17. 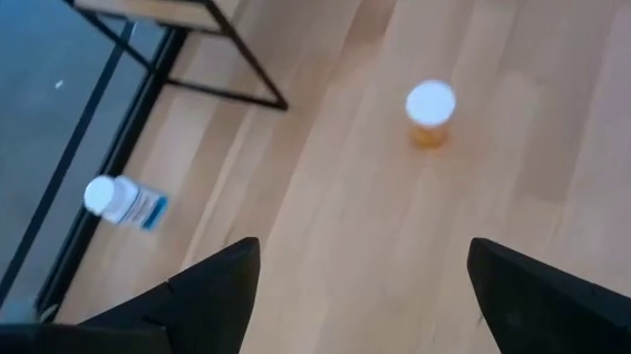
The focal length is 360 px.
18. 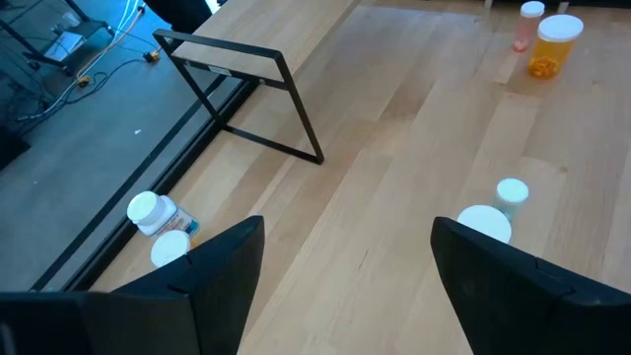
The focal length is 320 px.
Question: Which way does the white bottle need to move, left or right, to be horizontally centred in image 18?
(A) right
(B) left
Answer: A

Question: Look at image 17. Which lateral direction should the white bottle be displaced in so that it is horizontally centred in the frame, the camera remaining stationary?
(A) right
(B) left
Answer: A

